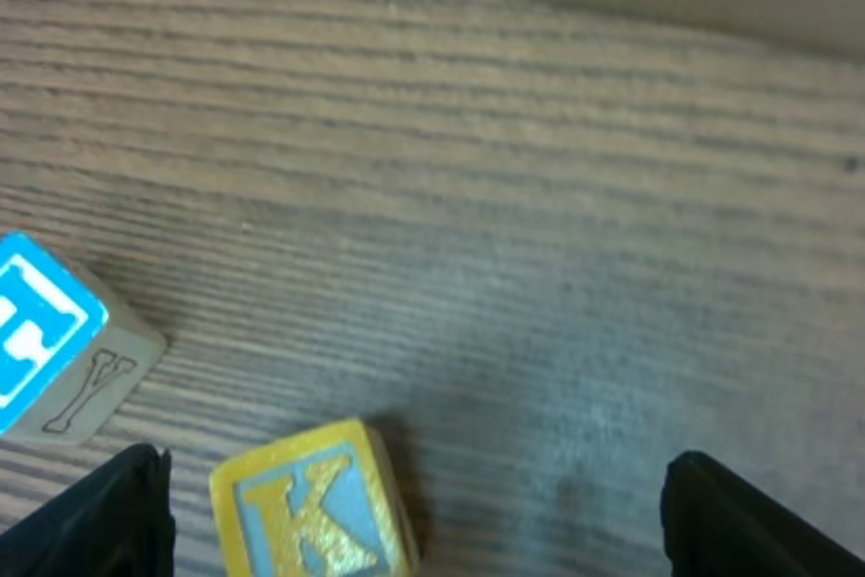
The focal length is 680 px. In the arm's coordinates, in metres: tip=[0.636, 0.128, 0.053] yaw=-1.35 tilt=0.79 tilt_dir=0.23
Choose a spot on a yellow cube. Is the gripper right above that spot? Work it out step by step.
Yellow cube: at (306, 500)
Where the gripper would land: (439, 487)
Error right in the picture ≈ -0.024 m
Error up in the picture ≈ -0.003 m
Picture right, in the arm's axes = (cos(yaw), sin(yaw)) = (cos(-1.35), sin(-1.35)) = (0.219, -0.976)
Picture up, in the arm's axes = (-sin(yaw), cos(yaw)) = (0.976, 0.219)
Move = error right × picture right + error up × picture up = -0.024 × (0.219, -0.976) + (-0.003) × (0.976, 0.219) = (-0.008, 0.023) m
Target = tip + move = (0.636, 0.128) + (-0.008, 0.023) = (0.628, 0.151) m
Length of the move = √((-0.008)² + 0.023²) = 0.024 m
Lined up (within 0.02 m)? 0.024 ≥ 0.02, so no
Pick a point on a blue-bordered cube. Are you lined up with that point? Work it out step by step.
Blue-bordered cube: at (32, 343)
Where the gripper would land: (439, 487)
Error right in the picture ≈ -0.078 m
Error up in the picture ≈ 0.025 m
Picture right, in the arm's axes = (cos(yaw), sin(yaw)) = (cos(-1.35), sin(-1.35)) = (0.219, -0.976)
Picture up, in the arm's axes = (-sin(yaw), cos(yaw)) = (0.976, 0.219)
Move = error right × picture right + error up × picture up = -0.078 × (0.219, -0.976) + 0.025 × (0.976, 0.219) = (0.007, 0.082) m
Target = tip + move = (0.636, 0.128) + (0.007, 0.082) = (0.643, 0.210) m
Length of the move = √(0.007² + 0.082²) = 0.082 m
Lined up (within 0.02 m)? 0.082 ≥ 0.02, so no
